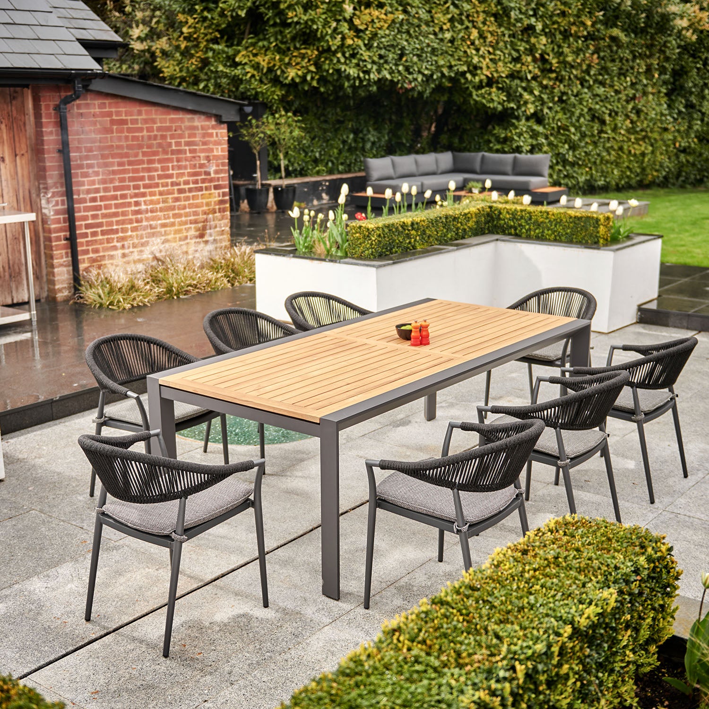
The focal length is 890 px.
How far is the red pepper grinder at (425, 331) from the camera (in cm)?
525.0
